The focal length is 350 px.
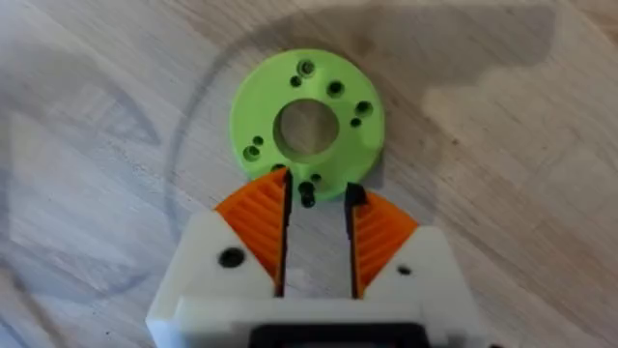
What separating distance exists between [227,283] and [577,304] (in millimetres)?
254

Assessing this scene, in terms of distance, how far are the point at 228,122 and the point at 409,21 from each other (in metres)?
0.12

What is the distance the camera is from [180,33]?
0.661 ft

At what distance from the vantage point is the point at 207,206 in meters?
0.24

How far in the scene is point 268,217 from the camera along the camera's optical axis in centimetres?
16.7

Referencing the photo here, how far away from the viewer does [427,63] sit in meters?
0.20

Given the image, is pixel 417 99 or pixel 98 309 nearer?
pixel 417 99

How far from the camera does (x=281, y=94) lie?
0.19 meters

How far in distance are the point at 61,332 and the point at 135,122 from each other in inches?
7.46

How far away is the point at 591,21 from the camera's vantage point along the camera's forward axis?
191 millimetres

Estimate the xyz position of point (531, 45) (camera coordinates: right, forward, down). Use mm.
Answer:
(121, 196, -68)

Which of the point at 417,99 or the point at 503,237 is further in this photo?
the point at 503,237

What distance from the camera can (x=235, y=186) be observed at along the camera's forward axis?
0.23 m

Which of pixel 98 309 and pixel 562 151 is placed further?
pixel 98 309

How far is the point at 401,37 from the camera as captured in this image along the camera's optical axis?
19.7cm

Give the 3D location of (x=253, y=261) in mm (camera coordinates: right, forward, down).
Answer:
(-24, 142, 37)

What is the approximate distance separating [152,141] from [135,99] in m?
0.03
